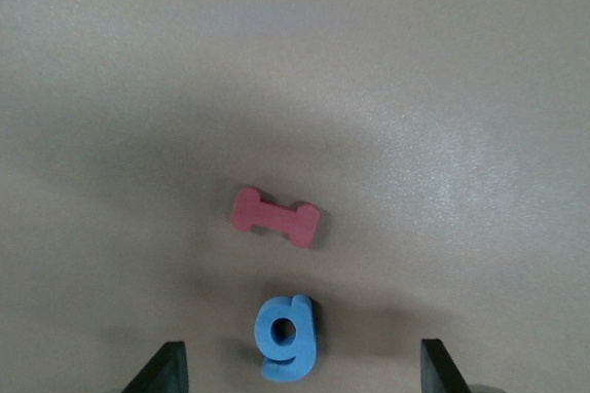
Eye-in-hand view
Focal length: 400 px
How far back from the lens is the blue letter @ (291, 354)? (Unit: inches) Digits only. 6.2
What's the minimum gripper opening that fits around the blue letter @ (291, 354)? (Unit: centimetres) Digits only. 2.3
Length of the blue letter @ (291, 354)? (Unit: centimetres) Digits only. 3.4
